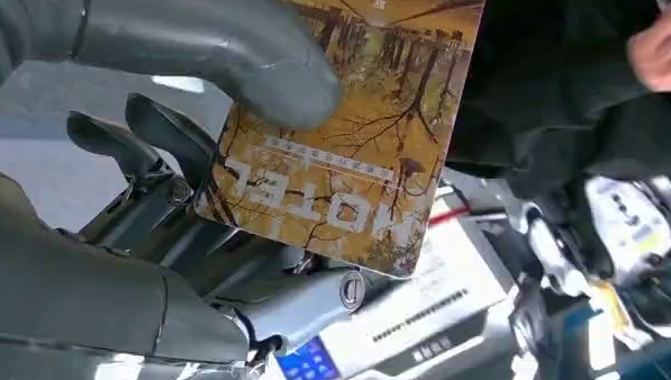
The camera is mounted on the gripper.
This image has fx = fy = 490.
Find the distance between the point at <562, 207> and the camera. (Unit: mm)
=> It's 1847 mm away.
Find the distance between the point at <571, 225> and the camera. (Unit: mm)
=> It's 1874 mm away.
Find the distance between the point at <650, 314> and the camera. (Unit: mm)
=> It's 1815 mm away.
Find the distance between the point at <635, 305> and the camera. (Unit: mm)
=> It's 1849 mm away.
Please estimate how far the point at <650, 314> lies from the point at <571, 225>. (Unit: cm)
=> The distance is about 41.4 cm.
